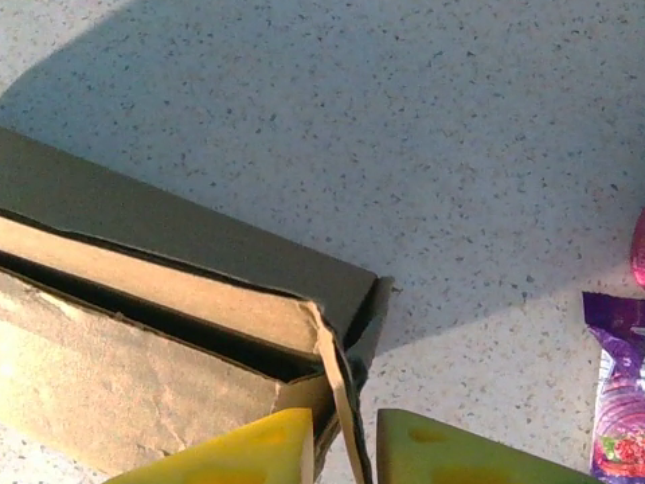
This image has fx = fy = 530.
Question: From this vantage point, how far off is the point at <378, 16>, in centimetres? Just the number.
Answer: 31.3

Question: Can you tell how far the paper box seen at <108, 316> is from the camera, in centimetres? Just the number.
Answer: 10.9

Question: Checking: how far is the point at <440, 206> from my camera right now, in centimetres? Just the number.
Answer: 28.9

Question: What depth does the camera see the point at <172, 422> at, in centimetres? Just the number.
Answer: 10.9

Question: Tell me how far into the scene the point at <446, 191> sits, measured from the camera. Measure in centimetres. Just the number.
Answer: 29.0

Question: i need the depth for the point at <307, 74>
Measure in centimetres. Just the number.
Answer: 31.1

